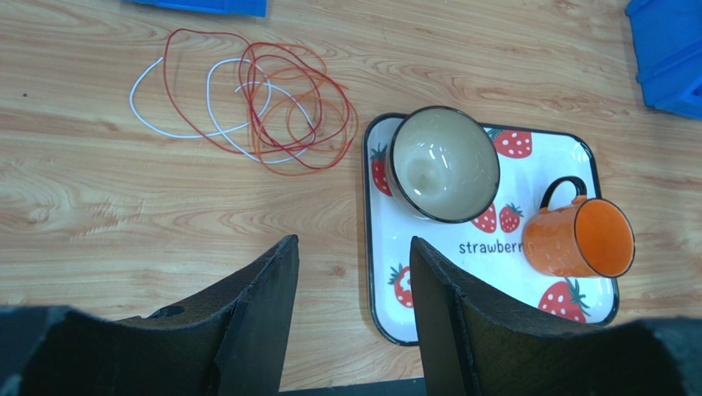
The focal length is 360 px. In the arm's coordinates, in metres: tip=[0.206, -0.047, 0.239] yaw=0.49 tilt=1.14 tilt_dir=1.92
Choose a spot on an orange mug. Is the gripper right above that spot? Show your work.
Orange mug: pixel (591, 219)
Spot straight below the gripper: (290, 270)
Offset right in the image ≈ 0.353 m
Offset up in the image ≈ 0.067 m
Image right, in the arm's axes = (cos(yaw), sin(yaw)) = (cos(0.49), sin(0.49)) = (0.882, 0.471)
Image up, in the arm's axes = (-sin(yaw), cos(yaw)) = (-0.471, 0.882)
Move = offset right * image right + offset up * image up = 0.353 * (0.882, 0.471) + 0.067 * (-0.471, 0.882) = (0.280, 0.225) m
Target = tip + move = (0.206, -0.047) + (0.280, 0.225) = (0.486, 0.178) m
Distance to move = sqrt(0.280^2 + 0.225^2) = 0.359 m
Lined up (within 0.02 m)? 0.359 >= 0.02, so no
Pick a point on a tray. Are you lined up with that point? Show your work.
Tray: pixel (484, 249)
Spot straight below the gripper: (290, 270)
Offset right in the image ≈ 0.238 m
Offset up in the image ≈ 0.030 m
Image right, in the arm's axes = (cos(yaw), sin(yaw)) = (cos(0.49), sin(0.49)) = (0.882, 0.471)
Image up, in the arm's axes = (-sin(yaw), cos(yaw)) = (-0.471, 0.882)
Move = offset right * image right + offset up * image up = 0.238 * (0.882, 0.471) + 0.030 * (-0.471, 0.882) = (0.196, 0.139) m
Target = tip + move = (0.206, -0.047) + (0.196, 0.139) = (0.402, 0.092) m
Distance to move = sqrt(0.196^2 + 0.139^2) = 0.240 m
Lined up (within 0.02 m)? 0.240 >= 0.02, so no
